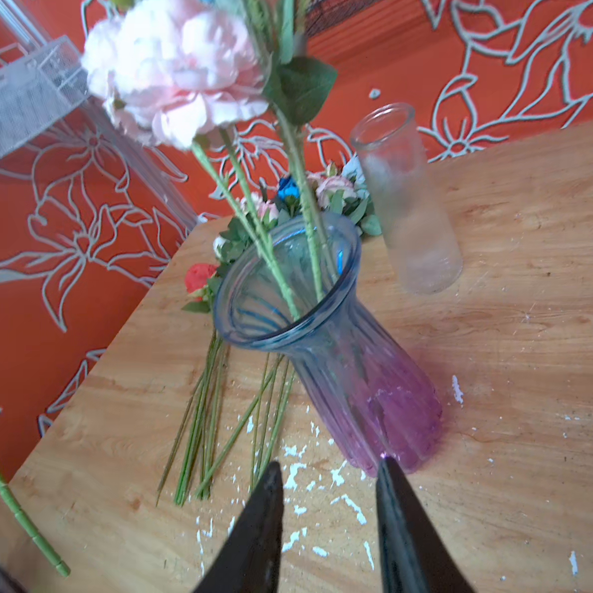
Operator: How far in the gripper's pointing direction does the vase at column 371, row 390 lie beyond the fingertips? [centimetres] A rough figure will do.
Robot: Approx. 12 centimeters
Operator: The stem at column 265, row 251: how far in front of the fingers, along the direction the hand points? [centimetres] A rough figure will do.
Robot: Approx. 15 centimeters
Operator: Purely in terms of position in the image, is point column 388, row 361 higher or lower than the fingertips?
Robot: Higher
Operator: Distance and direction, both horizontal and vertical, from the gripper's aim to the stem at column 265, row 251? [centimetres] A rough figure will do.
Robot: Left 4 centimeters, up 0 centimeters
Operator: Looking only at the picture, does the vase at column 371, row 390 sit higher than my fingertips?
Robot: Yes
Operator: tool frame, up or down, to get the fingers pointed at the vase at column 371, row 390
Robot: Down
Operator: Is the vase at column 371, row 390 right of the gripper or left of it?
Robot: Right
